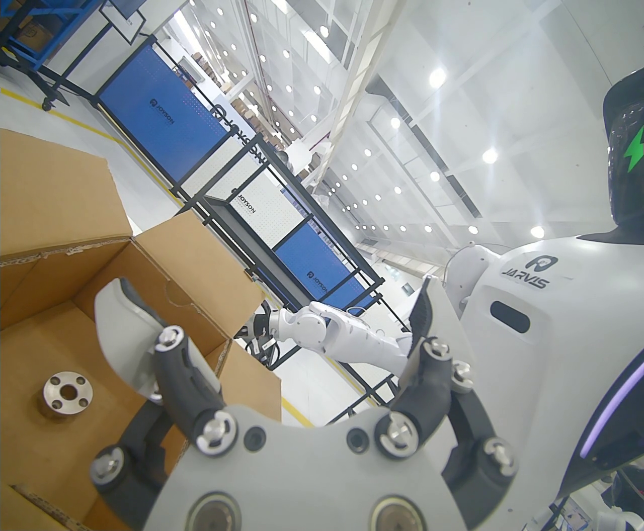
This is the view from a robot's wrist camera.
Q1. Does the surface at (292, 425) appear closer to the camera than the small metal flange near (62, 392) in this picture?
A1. nope

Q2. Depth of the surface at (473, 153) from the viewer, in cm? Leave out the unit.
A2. 469.5

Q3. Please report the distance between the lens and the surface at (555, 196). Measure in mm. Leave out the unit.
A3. 4029

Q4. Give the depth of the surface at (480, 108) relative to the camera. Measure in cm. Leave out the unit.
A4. 402.4

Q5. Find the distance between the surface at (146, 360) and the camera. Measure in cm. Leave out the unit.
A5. 8.5

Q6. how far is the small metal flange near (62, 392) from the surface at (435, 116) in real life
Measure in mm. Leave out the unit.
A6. 6223

